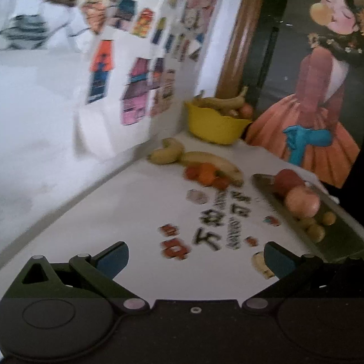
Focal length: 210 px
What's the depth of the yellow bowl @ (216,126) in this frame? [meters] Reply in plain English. The yellow bowl @ (216,126) lies at roughly 0.567m from the camera.
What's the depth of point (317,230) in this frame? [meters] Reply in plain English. Point (317,230) lies at roughly 0.268m from the camera.
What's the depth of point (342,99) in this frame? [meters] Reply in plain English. Point (342,99) lies at roughly 0.726m from the camera.
